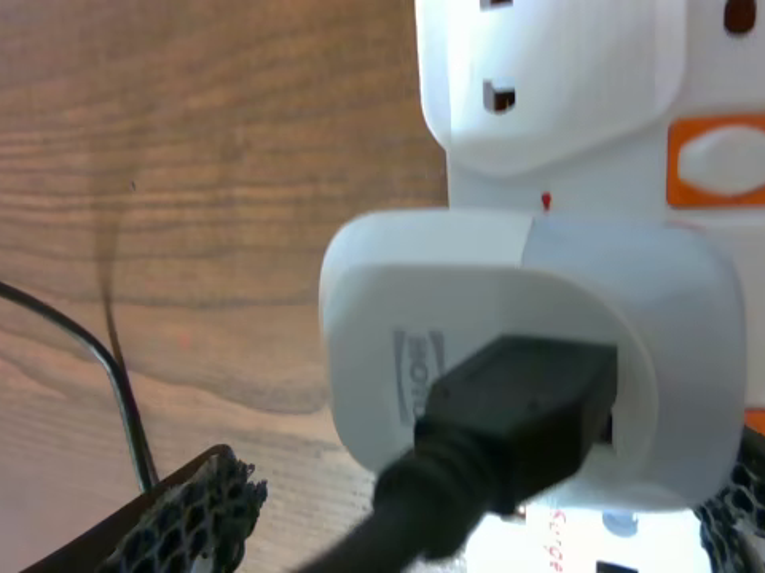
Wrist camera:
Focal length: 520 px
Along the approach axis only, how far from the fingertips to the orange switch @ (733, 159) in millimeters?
18 mm.
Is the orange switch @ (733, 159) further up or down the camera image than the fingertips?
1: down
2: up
2: up
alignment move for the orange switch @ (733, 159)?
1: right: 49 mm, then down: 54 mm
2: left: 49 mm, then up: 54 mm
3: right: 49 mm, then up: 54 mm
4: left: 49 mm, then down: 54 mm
3: right: 49 mm, then up: 54 mm
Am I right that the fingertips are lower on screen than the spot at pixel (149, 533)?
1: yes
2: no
2: no
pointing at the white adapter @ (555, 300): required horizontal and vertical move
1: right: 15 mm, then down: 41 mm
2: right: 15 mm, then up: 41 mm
2: right: 15 mm, then up: 41 mm
